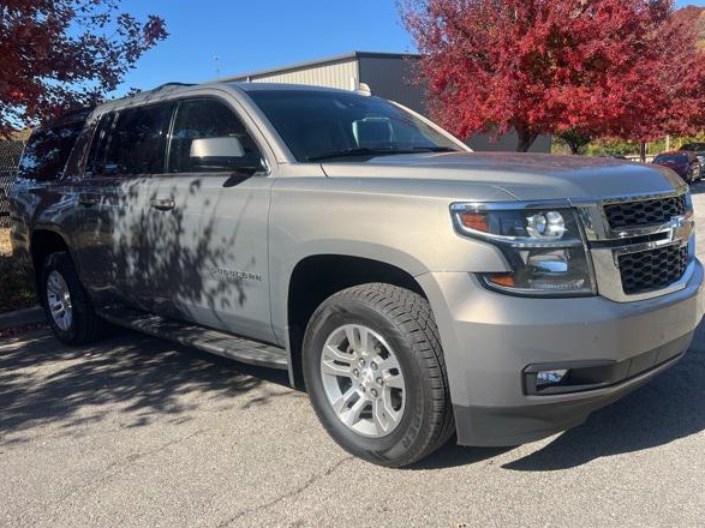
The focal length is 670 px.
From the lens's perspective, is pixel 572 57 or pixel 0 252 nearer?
pixel 0 252

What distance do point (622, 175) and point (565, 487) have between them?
1504 millimetres

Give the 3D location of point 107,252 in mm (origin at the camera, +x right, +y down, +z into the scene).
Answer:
(-1851, -86, 5062)

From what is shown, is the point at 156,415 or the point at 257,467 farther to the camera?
the point at 156,415

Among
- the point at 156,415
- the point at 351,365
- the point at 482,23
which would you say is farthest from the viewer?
the point at 482,23

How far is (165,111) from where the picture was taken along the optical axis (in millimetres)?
4692

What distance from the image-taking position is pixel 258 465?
3518 mm

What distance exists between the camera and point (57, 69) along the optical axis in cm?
674

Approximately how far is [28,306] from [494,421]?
20.0ft

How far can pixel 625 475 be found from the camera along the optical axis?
3165mm

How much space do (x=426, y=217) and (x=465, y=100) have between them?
14995mm

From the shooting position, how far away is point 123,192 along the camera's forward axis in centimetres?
480

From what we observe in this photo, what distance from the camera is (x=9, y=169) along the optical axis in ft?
43.0

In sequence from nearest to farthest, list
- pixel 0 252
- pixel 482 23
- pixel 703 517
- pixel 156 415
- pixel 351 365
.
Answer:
1. pixel 703 517
2. pixel 351 365
3. pixel 156 415
4. pixel 0 252
5. pixel 482 23

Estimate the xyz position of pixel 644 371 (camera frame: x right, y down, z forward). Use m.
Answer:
(1.34, 0.49, 3.08)

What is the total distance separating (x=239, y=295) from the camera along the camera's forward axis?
157 inches

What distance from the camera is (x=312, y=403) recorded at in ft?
12.0

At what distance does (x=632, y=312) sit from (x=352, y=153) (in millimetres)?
1868

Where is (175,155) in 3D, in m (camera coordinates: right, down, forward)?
(-1.19, -0.73, 4.53)

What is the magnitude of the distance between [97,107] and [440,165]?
343cm

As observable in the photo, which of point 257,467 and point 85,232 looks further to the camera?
point 85,232

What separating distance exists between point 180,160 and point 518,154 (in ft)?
7.19

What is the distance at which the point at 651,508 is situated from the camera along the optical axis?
2881 mm
